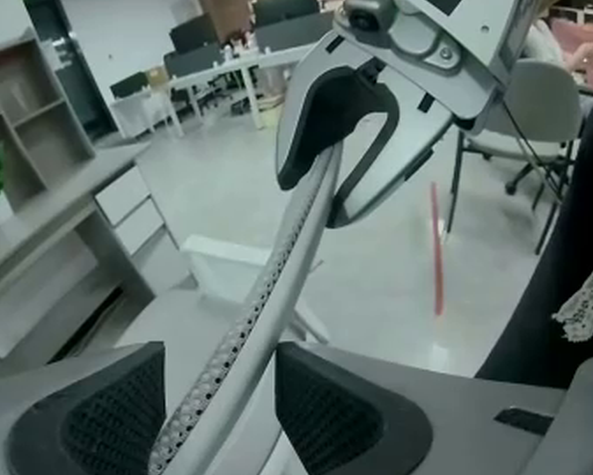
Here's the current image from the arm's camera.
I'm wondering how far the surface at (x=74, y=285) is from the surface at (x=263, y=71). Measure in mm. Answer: ~2659 mm.
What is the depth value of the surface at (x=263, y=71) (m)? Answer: ~2.506 m.
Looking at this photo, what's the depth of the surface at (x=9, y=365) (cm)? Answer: ~54.5 cm.
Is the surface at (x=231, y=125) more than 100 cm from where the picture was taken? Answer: Yes.
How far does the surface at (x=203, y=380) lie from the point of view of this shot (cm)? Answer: ~8.0 cm.
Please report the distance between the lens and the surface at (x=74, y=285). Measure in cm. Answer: ~85.3 cm.
